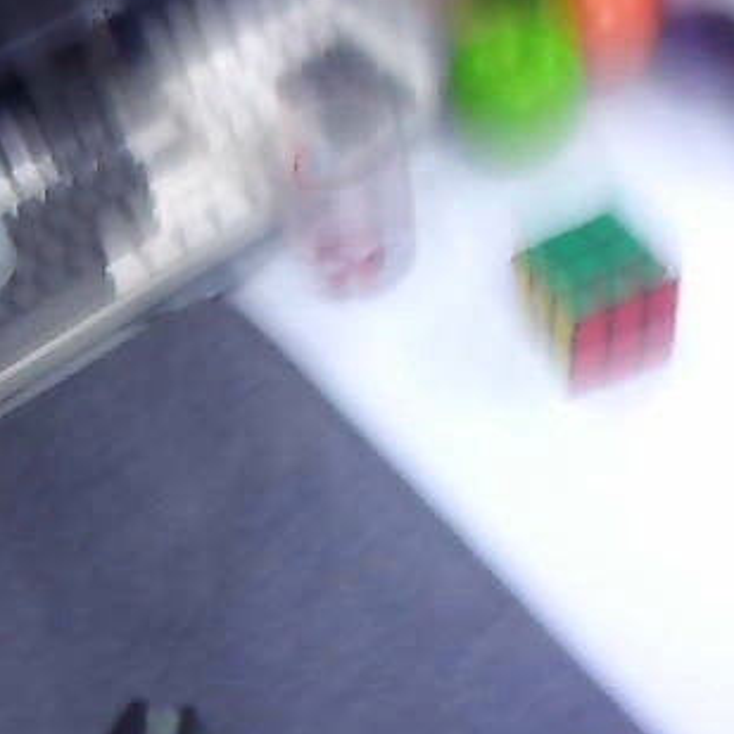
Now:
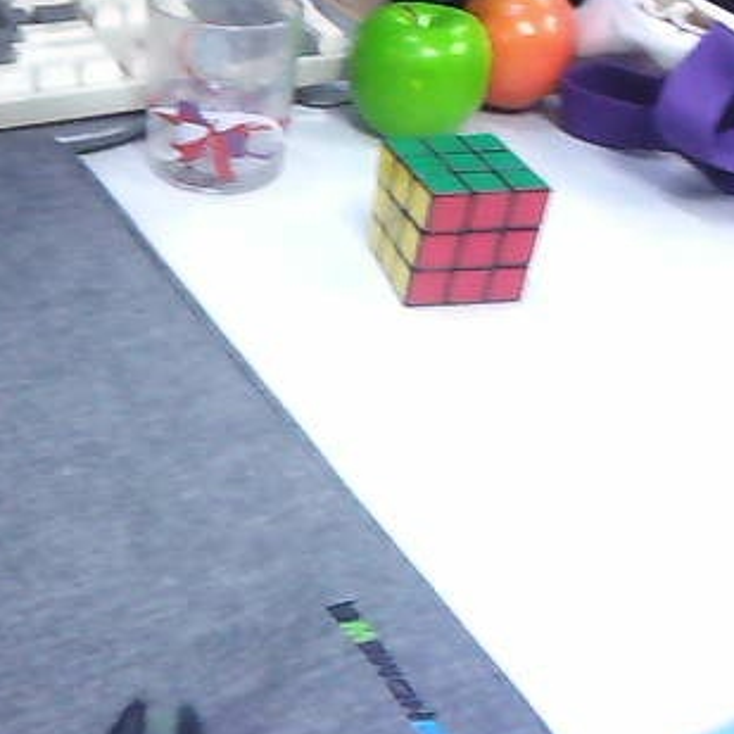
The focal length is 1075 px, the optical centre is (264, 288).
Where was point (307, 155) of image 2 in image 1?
[434, 224]
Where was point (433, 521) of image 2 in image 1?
[651, 648]
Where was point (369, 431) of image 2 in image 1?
[575, 559]
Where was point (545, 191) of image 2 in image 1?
[675, 278]
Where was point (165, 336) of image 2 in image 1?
[384, 525]
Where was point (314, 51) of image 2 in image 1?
[412, 107]
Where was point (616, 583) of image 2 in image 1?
out of view
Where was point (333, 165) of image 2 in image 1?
[462, 223]
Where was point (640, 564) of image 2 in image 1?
out of view
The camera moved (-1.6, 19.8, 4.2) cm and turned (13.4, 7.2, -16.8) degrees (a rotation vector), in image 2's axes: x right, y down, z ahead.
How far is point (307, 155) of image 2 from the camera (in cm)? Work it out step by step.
Match in image 1: (434, 224)
Lens distortion: small
Corrected for the turn = (434, 224) rotated by (-13.4, -7.2, 16.8) degrees = (275, 506)
Parallax in y = 506 - 155 = 351 px
Pixels from centre = 506 - 288 = 218 px
Depth = (focal length × move down - pixels from centre × move ahead) / parallax = (1075 × 19.8 - 218 × 4.2) / 351 = (21285 - 915.6) / 351 = 20369.4 / 351 = 58.0 cm
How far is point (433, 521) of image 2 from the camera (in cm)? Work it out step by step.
Match in image 1: (651, 648)
Lens distortion: small
Corrected for the turn = (651, 648) rotated by (-13.4, -7.2, 16.8) degrees = (375, 1028)
Parallax in y = 1028 - 521 = 507 px
Pixels from centre = 1028 - 288 = 740 px
Depth = (focal length × move down - pixels from centre × move ahead) / parallax = (1075 × 19.8 - 740 × 4.2) / 507 = (21285 - 3108) / 507 = 18177 / 507 = 35.9 cm
